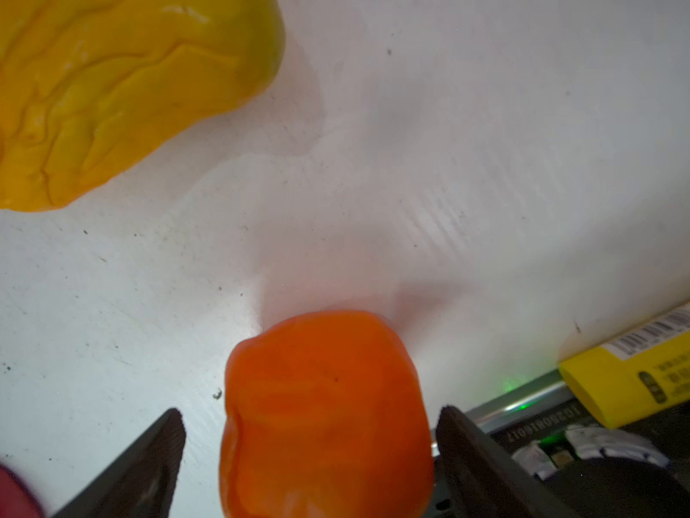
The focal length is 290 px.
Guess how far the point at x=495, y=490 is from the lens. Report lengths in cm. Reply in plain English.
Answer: The point at x=495, y=490 sits about 7.3 cm away.
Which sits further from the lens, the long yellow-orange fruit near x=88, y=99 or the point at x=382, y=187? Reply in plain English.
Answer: The point at x=382, y=187 sits farther back.
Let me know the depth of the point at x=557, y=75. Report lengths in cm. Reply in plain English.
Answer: It's roughly 10.7 cm from the lens.
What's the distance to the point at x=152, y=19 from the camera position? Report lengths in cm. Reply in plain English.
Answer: Estimated at 6.1 cm.
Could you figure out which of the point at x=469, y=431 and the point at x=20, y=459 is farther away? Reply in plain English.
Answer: the point at x=20, y=459
